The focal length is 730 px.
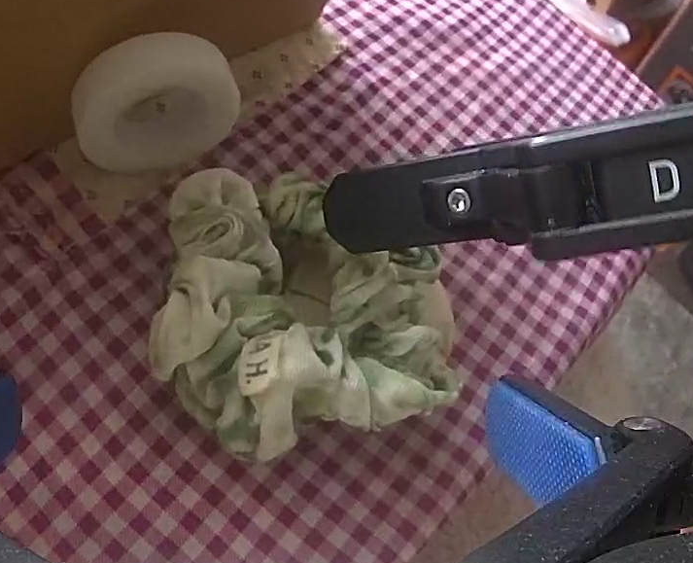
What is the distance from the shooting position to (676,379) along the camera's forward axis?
87.2 centimetres

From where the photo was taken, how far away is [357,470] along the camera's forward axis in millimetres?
190

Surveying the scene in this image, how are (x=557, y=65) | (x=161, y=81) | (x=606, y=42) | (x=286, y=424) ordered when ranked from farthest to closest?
(x=606, y=42) → (x=557, y=65) → (x=161, y=81) → (x=286, y=424)

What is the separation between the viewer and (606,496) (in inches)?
3.26

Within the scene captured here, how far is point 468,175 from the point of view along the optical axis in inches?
5.46

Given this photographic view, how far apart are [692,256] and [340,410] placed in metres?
0.844

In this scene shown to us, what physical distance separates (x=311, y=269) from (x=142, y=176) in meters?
0.064

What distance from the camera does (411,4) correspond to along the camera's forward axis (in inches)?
11.74

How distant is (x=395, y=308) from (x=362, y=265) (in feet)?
0.046

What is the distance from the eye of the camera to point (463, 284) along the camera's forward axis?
0.231m

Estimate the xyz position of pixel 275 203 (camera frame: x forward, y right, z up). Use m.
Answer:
(0.187, -0.018, 0.020)

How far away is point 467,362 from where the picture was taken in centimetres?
21.8

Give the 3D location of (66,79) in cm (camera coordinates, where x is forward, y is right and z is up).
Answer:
(18.2, -7.5, 5.4)

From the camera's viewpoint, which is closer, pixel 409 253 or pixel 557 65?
pixel 409 253

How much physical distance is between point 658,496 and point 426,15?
0.253 meters

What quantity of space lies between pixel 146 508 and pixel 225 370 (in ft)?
0.134

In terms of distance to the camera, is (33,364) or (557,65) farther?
(557,65)

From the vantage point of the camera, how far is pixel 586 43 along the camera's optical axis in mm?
331

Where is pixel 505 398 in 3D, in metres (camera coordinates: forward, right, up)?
(0.134, 0.030, -0.022)

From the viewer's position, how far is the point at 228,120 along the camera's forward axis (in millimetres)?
205

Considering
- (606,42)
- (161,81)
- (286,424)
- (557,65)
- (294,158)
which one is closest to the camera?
(286,424)

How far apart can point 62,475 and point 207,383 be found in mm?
43

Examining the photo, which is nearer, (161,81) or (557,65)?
(161,81)
